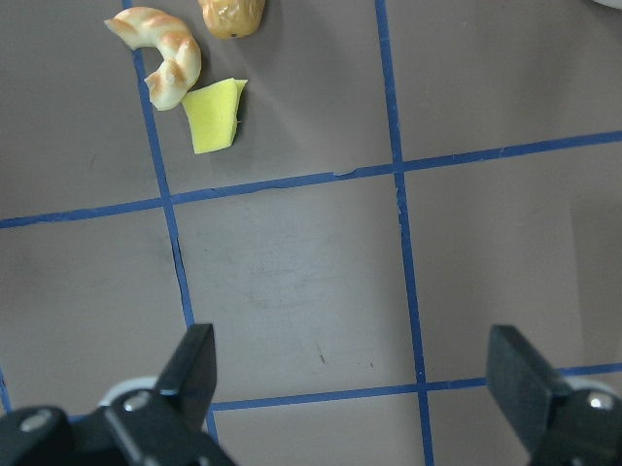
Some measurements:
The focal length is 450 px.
How far is point column 499, row 432 located from point column 244, row 314 (centimeters)? A rough figure will do. Return JSON. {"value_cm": 29}
Looking at this photo, what's the depth of point column 499, row 432 (centimeters)? A rough figure will do. Return JSON. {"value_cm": 46}
Give me the depth of point column 510, row 196. [centimeters] A rough figure will do. Return JSON. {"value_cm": 44}
Estimate depth: point column 244, row 314. [centimeters] A rough figure will do. Return JSON. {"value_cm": 47}
How far off is point column 588, row 392 from whoever took this picture (centimeters)? A rough figure will do. Return JSON. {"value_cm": 10}
camera to point column 464, row 81 distance pls
[centimeters] A rough figure will do. Return JSON. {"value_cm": 42}
What's the z-distance of point column 292, row 397 from the camera (centimeters)? A rough figure will do. Return JSON. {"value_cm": 48}
Tell me the distance from the viewpoint to point column 567, row 226. [centimeters] A rough figure will do. Return JSON. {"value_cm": 44}
